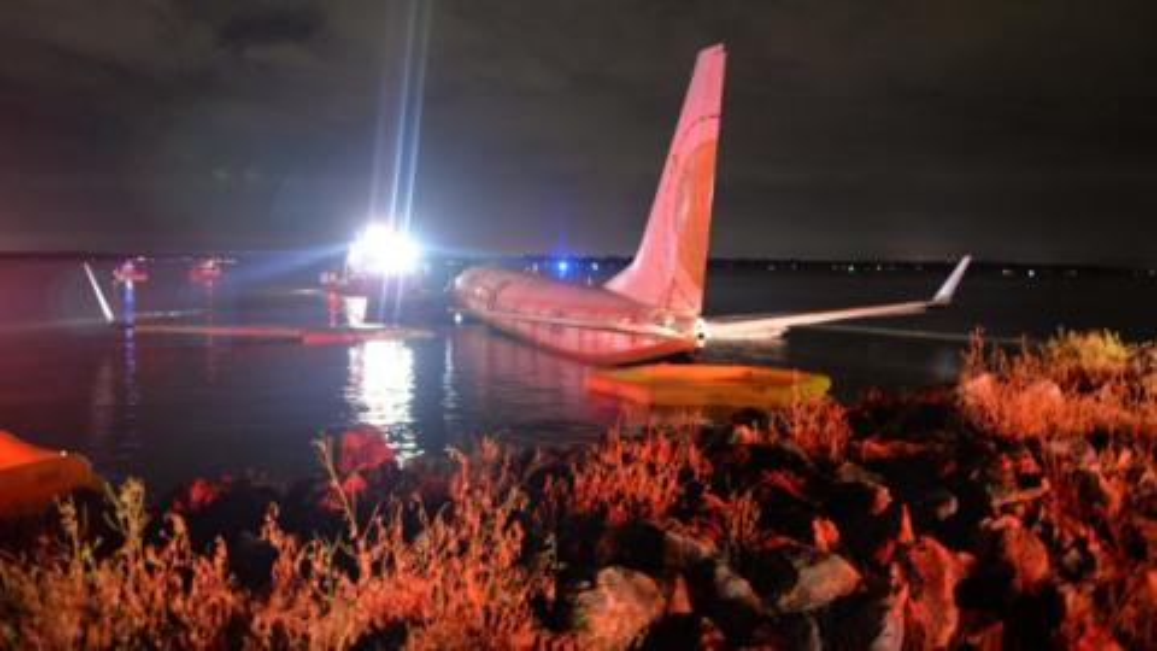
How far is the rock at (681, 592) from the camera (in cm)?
571.7
